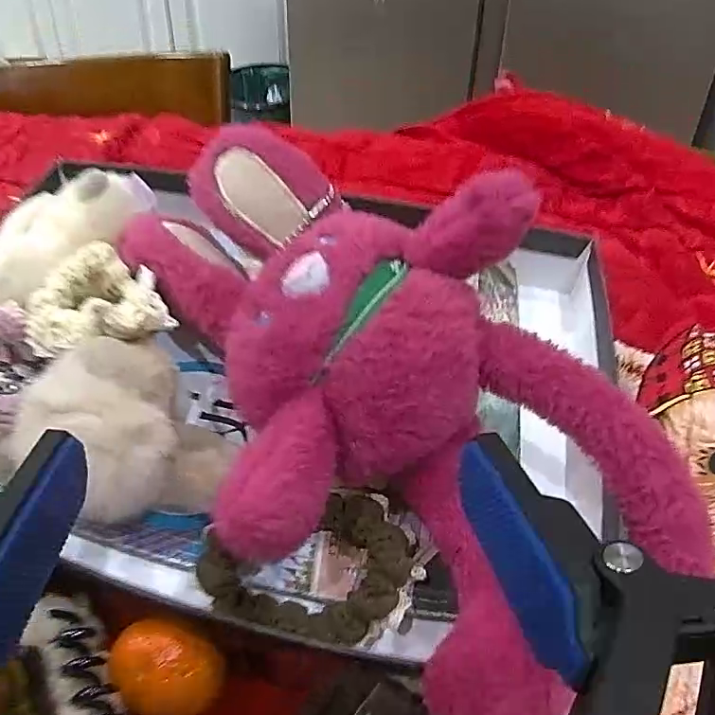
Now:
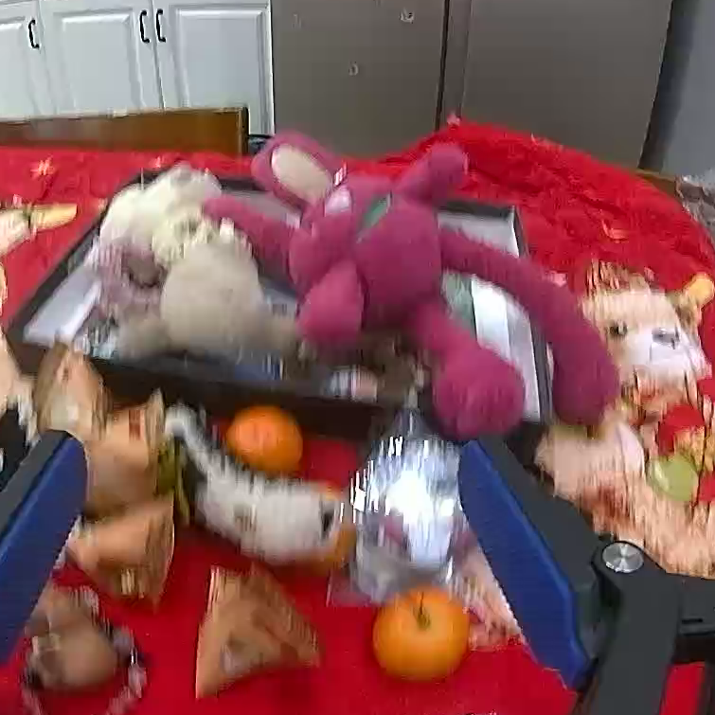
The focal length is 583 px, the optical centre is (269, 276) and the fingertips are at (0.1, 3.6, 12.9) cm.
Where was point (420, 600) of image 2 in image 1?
out of view
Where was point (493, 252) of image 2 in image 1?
[561, 365]
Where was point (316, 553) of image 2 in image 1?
out of view
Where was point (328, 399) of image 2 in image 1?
[265, 627]
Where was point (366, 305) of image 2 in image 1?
[339, 471]
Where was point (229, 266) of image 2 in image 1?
[135, 363]
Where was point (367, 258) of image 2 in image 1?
[348, 387]
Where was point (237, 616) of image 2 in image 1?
out of view
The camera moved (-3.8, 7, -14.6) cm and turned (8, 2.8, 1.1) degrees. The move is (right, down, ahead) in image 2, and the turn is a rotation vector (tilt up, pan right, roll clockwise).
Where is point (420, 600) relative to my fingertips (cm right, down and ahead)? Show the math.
Same point in image 1: out of view, so can't triangulate
Estimated depth ~ 20.3 cm
Right of the camera ~ 6.1 cm
Down from the camera ~ 13.0 cm
From the fingertips = (right, down, depth) - fingertips = (6.1, 13.0, 20.3) - (0.1, 3.6, 12.9) = (6.0, 9.4, 7.4) cm
Between the fingers? no
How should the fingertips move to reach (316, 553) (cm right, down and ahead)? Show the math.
Same point in image 1: out of view, so can't triangulate
Estimated depth ~ 20.8 cm
Right of the camera ~ 1.9 cm
Down from the camera ~ 10.7 cm
From the fingertips = (right, down, depth) - fingertips = (1.9, 10.7, 20.8) - (0.1, 3.6, 12.9) = (1.8, 7.1, 7.9) cm
Between the fingers? no
